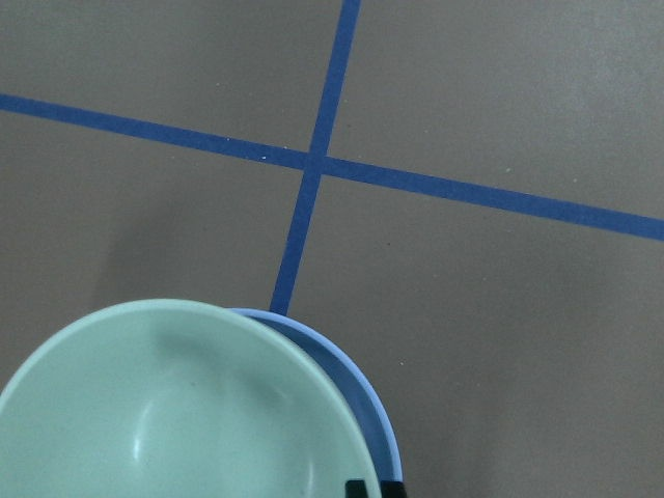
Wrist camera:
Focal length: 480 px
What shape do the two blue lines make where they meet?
A cross

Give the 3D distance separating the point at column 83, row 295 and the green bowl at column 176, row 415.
11.1 cm

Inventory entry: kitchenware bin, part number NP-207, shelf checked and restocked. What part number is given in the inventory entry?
The part number given is NP-207.

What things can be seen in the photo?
A pale green bowl, a blue round dish partly hidden behind it, and blue lines

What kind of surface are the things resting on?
They are on a flat grey-brown surface.

